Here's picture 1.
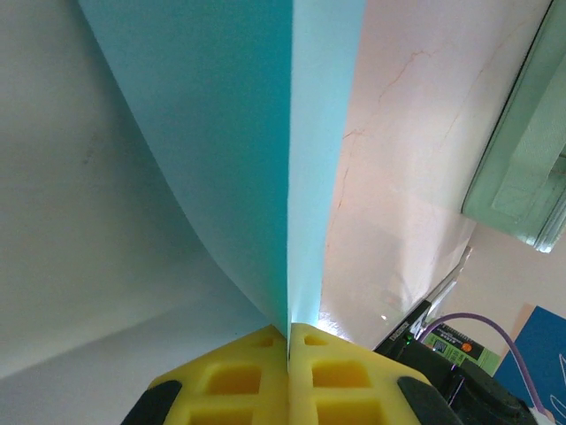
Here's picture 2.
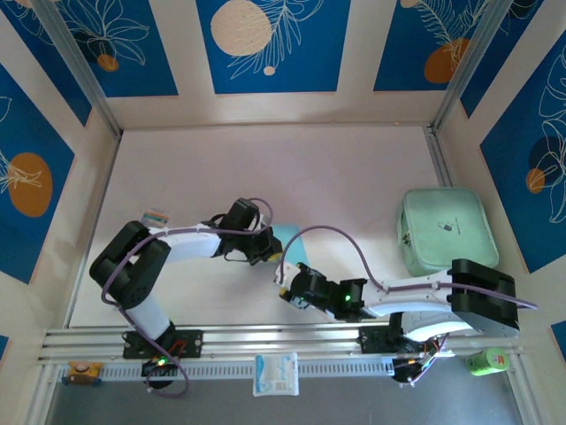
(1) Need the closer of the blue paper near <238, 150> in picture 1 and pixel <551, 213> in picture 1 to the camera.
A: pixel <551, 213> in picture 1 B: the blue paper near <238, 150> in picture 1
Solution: B
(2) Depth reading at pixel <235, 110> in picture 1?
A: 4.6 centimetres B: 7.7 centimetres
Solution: B
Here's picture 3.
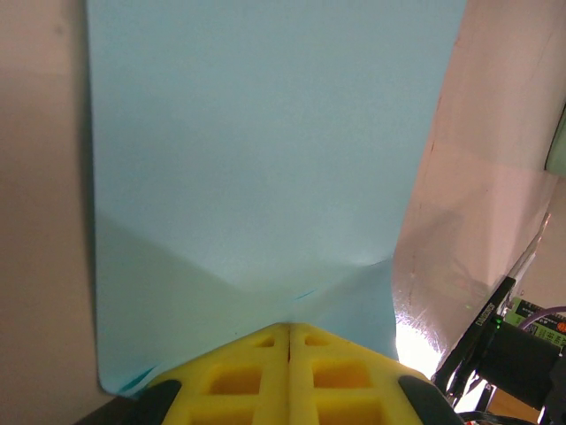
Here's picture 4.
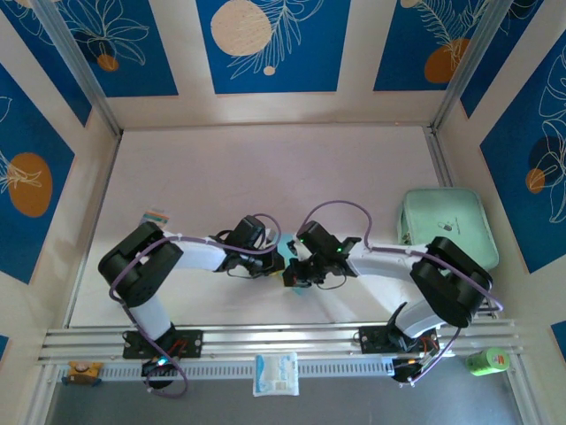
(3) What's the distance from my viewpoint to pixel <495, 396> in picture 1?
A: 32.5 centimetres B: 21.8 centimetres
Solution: A
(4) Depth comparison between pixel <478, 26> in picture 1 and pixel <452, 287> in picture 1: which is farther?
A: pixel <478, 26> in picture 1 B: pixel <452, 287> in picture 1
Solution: B
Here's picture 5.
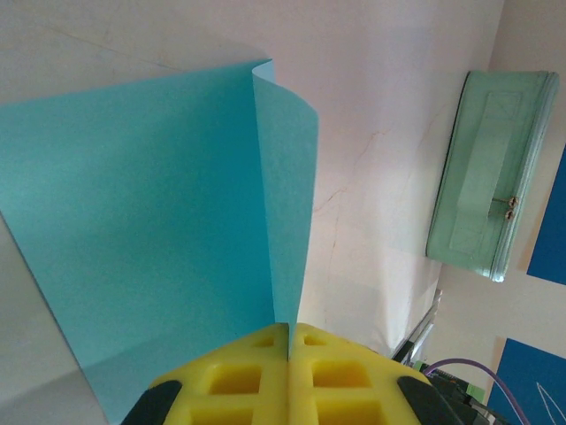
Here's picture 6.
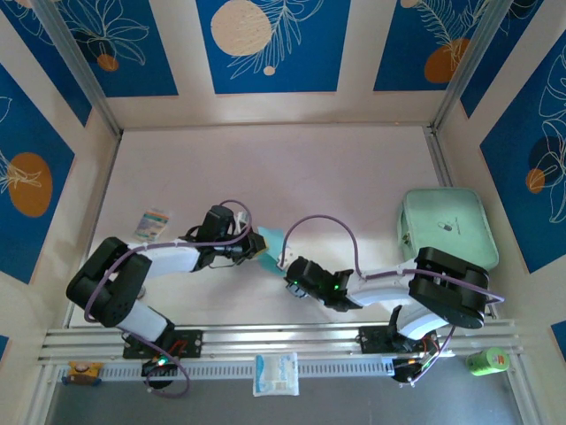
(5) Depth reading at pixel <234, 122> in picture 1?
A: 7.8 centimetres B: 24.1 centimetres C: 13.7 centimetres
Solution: A
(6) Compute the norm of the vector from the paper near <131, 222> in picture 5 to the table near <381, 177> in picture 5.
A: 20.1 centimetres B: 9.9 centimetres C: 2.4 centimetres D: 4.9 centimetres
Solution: A
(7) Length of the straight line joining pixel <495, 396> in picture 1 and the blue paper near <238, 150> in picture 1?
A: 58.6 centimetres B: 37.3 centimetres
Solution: B
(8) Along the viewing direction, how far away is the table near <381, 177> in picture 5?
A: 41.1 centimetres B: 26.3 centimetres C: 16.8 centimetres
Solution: B
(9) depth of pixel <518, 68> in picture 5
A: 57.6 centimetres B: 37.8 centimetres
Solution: A
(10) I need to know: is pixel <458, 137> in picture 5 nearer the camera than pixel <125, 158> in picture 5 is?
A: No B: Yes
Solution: A
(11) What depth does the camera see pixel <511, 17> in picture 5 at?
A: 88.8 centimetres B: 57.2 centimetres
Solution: B
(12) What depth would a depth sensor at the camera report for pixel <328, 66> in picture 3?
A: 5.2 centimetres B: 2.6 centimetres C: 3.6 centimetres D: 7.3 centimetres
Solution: D
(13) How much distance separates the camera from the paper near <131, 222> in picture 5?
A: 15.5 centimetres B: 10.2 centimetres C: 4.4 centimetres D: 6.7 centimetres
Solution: B
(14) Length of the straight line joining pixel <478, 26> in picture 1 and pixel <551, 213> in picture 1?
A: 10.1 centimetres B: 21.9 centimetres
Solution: B
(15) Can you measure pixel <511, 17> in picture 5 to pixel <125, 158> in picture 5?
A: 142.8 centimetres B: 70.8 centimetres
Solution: B
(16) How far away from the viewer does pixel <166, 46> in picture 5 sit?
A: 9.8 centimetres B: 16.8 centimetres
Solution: A
